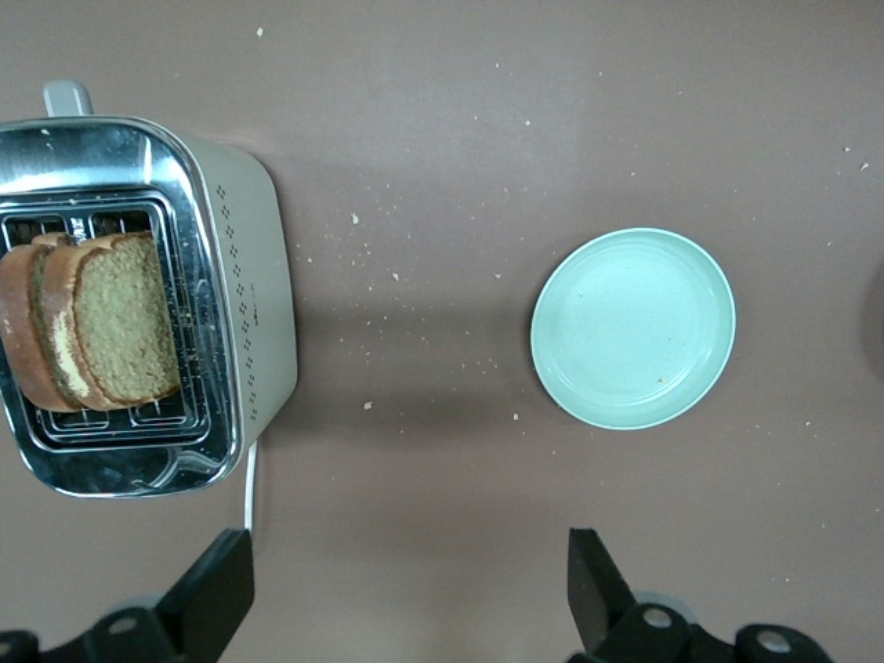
Operator: With the camera turning rightward, would whatever is at the centre of the current view leave the shot earlier or later than the toaster?
Robot: later
Operator: Reading the photo left to right like a line of English text, do you come to the toaster after or before the photo's centre?
Robot: before
